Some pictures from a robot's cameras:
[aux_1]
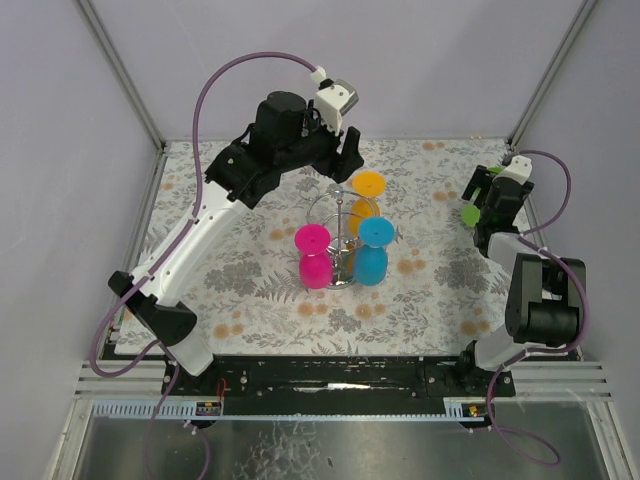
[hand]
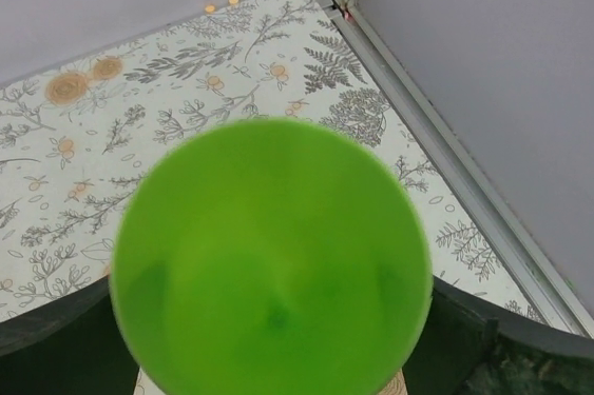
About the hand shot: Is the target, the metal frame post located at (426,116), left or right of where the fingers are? Right
